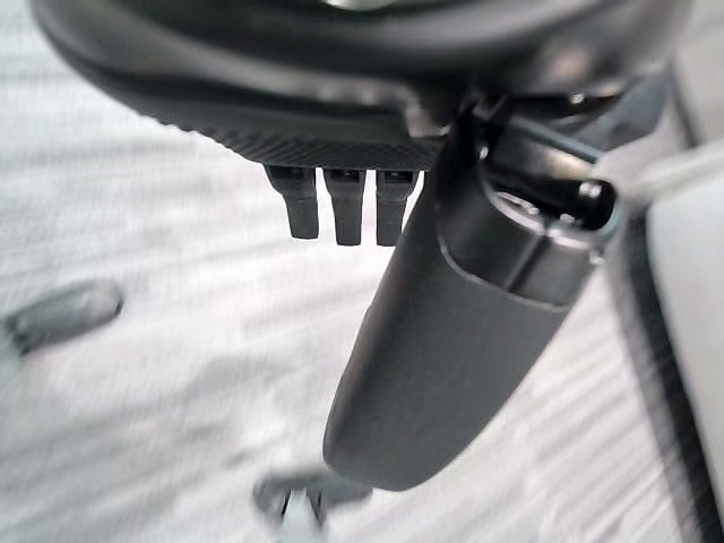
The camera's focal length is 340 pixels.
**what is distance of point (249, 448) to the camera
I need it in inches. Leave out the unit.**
21.4

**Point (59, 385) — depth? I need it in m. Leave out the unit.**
0.464

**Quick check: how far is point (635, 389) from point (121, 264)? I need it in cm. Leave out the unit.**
127.5

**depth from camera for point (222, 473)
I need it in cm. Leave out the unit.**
52.5

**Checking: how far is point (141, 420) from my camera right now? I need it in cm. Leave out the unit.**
49.7

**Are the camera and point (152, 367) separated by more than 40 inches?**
no

